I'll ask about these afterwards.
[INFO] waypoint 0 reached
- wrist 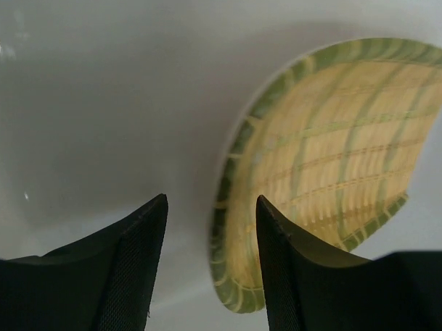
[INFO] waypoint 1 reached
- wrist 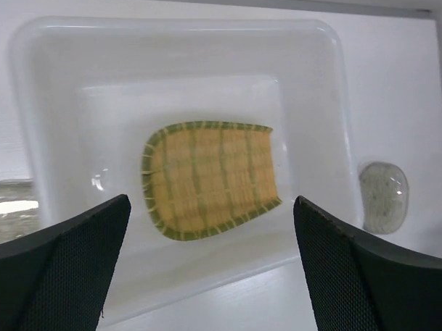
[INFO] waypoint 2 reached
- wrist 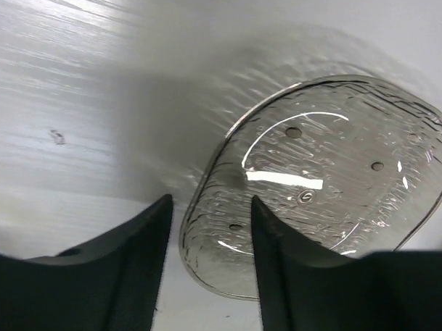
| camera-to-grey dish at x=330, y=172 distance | 15.2 cm |
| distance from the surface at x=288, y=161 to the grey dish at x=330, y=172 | 2.7 cm |
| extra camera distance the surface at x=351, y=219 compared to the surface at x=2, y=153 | 5.5 cm |
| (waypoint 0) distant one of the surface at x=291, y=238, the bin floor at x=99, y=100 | the bin floor at x=99, y=100 |
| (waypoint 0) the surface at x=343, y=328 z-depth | 4.8 cm |
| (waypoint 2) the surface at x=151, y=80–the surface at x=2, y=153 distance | 7.1 cm |
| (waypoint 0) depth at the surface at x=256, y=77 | 15.4 cm |
